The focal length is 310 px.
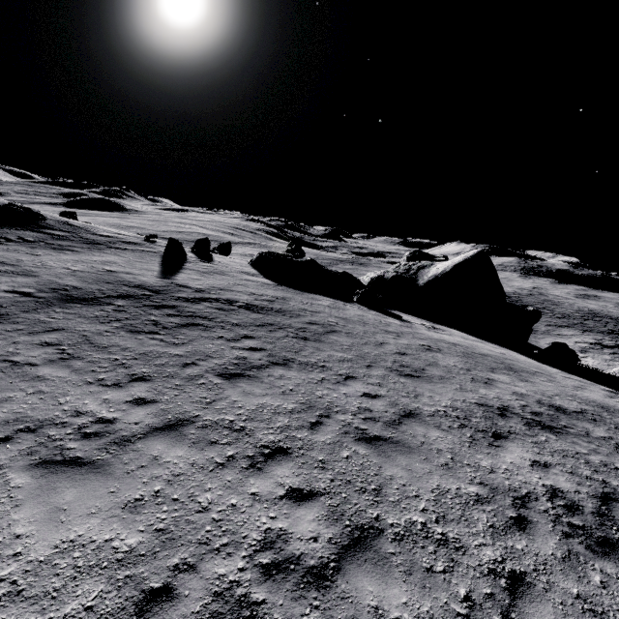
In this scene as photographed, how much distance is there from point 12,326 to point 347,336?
11.4m

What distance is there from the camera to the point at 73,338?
9.26 meters

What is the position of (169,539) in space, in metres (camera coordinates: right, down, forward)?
(-1.91, 3.14, 4.23)

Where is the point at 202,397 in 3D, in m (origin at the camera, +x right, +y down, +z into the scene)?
(-2.59, 2.12, 7.49)

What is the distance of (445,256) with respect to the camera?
45.8 metres

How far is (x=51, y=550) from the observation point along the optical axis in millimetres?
3867

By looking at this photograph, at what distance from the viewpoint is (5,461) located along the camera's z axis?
4961mm

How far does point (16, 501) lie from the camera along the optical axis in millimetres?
4383

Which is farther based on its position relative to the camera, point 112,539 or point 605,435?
point 605,435

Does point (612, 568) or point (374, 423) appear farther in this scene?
point (374, 423)

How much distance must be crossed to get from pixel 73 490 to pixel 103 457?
0.69m

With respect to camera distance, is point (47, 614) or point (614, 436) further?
point (614, 436)

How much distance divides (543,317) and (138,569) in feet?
215

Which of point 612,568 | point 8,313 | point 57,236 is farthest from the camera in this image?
point 57,236

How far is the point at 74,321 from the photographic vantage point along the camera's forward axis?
10.3 metres

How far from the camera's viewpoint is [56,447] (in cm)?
540

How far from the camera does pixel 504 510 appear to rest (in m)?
5.64

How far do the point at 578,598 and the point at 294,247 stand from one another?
48.0 metres

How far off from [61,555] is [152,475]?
56.6 inches

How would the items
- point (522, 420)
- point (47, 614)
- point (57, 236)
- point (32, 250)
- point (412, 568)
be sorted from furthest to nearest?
point (57, 236) → point (32, 250) → point (522, 420) → point (412, 568) → point (47, 614)

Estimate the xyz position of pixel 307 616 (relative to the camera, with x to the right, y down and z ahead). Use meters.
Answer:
(-0.03, 3.63, 3.65)

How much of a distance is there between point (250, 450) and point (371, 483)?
239cm

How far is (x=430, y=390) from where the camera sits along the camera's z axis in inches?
385
